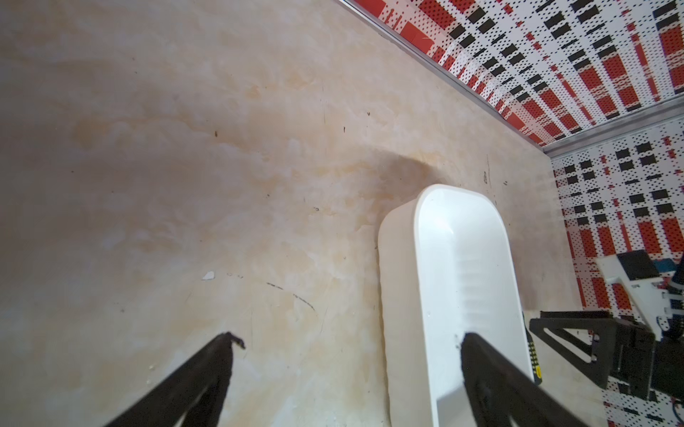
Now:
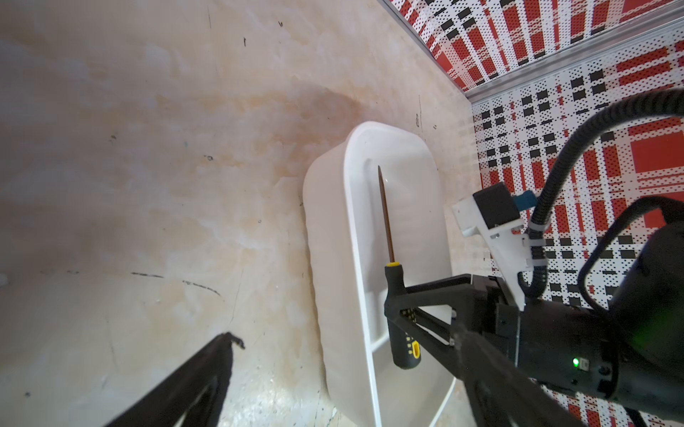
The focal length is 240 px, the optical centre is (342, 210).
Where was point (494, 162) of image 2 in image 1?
[585, 220]
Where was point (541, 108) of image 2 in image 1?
[644, 162]
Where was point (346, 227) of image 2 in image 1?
[415, 269]
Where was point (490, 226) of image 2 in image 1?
moved
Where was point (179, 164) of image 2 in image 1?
[299, 213]
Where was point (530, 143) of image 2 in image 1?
[633, 200]
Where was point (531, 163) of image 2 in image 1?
[637, 223]
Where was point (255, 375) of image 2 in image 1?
[333, 384]
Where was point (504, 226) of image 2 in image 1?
moved
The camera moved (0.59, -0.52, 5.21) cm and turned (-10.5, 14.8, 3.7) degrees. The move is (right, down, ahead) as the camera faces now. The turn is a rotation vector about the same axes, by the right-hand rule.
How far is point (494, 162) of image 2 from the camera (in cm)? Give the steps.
Match in image 1: (585, 220)
Lens distortion: small
Corrected for the turn = (585, 220) rotated by (10.5, -14.8, -3.7) degrees = (485, 167)
Shift in x = 485 - 494 = -9 px, too small to triangulate
Depth by eye ≈ 70.5 cm
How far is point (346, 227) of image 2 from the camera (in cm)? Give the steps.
Match in image 1: (415, 269)
Lens distortion: small
Corrected for the turn = (415, 269) rotated by (10.5, -14.8, -3.7) degrees = (352, 220)
Shift in y = 220 - 227 = -7 px, too small to triangulate
Depth by eye ≈ 16.3 cm
